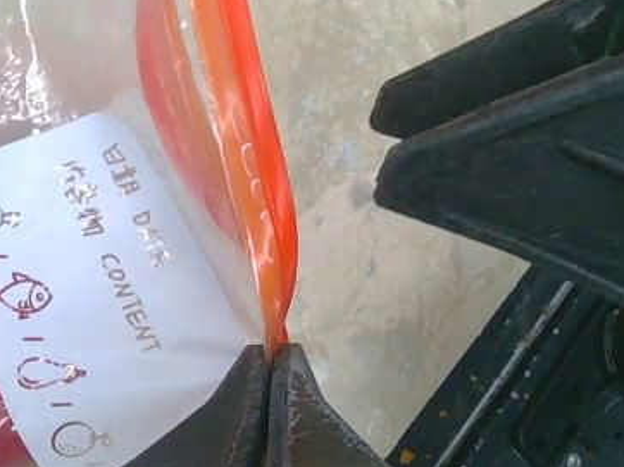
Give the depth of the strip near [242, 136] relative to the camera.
About 12.8 centimetres.
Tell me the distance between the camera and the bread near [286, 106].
I can't spot any bread.
